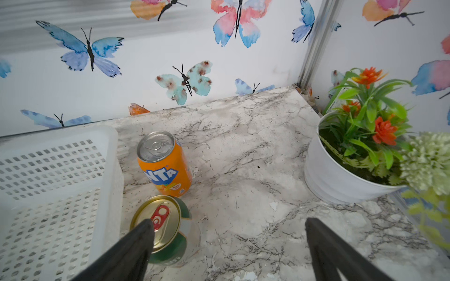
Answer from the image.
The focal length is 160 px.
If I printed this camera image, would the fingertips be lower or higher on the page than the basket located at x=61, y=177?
In the camera image, the fingertips appear lower than the basket located at x=61, y=177.

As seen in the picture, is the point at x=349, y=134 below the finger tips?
No.

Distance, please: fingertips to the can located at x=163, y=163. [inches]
6.0 inches, roughly.

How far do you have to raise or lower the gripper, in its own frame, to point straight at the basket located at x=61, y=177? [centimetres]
The gripper should go 9.6 centimetres down.

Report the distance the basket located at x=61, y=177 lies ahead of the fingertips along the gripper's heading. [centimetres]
It's 16.1 centimetres.

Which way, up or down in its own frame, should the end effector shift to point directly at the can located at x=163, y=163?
The gripper should go down.

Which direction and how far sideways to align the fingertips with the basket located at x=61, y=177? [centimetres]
Best guess: 30.0 centimetres left.

